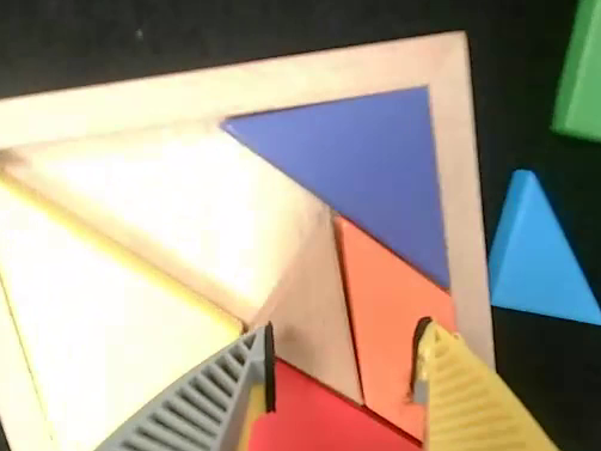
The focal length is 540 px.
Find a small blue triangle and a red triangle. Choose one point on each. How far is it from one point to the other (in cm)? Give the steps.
Small blue triangle: at (531, 256), depth: about 14.0 cm
Red triangle: at (316, 449), depth: about 14.4 cm
Gap in the image plane: about 7.5 cm
Depth gap = 14.4 - 14.0 = 0.4 cm
Total distance = sqrt(gap in the image plane^2 + depth gap^2) = sqrt(7.5^2 + 0.4^2) = 7.5 cm
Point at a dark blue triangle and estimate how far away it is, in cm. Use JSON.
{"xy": [369, 160], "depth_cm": 13.1}
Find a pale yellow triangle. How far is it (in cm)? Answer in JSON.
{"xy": [90, 328], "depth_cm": 13.1}
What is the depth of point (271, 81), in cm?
12.6
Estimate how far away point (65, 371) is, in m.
0.133
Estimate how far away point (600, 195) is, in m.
0.143
